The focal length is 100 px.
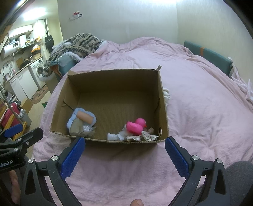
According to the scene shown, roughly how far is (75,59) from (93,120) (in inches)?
24.15

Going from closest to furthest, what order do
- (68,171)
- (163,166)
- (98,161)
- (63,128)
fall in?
(68,171) < (163,166) < (98,161) < (63,128)

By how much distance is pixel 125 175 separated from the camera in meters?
0.19

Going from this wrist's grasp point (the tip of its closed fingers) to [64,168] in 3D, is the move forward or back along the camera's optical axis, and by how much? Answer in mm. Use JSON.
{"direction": "back", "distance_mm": 74}

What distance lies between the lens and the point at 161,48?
101.7 centimetres

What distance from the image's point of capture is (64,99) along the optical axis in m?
0.26

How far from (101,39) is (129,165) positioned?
1.77 metres

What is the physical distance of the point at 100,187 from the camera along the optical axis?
170 mm

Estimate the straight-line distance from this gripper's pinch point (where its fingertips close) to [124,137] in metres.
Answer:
0.12

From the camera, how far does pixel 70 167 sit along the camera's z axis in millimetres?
65

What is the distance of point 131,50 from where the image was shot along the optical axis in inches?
46.96

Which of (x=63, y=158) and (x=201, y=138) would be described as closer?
(x=63, y=158)

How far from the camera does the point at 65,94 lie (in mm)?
261

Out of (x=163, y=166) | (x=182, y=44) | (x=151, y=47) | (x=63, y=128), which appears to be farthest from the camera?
(x=182, y=44)

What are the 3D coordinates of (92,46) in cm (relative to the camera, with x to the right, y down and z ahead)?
(-32.8, -63.2, 77.5)

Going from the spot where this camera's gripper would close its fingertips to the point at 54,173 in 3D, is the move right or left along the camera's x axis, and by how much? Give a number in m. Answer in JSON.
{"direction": "left", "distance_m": 0.052}

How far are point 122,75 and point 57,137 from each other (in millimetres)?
300

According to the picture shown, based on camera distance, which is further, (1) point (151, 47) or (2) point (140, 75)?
(1) point (151, 47)

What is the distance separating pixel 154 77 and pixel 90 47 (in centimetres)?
83.0

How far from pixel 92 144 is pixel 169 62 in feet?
2.86

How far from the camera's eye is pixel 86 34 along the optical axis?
0.82 m

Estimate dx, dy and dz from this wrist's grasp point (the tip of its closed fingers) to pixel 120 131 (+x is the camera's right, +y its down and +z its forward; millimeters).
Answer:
(-15, 25, 151)

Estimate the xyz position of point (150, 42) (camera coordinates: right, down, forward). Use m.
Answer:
(0.376, -1.001, 1.157)

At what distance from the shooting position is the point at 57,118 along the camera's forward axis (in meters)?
0.22

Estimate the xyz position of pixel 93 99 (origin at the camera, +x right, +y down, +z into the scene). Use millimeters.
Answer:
(-114, -35, 335)

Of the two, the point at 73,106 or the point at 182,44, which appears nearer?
the point at 73,106

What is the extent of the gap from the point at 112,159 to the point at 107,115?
136mm
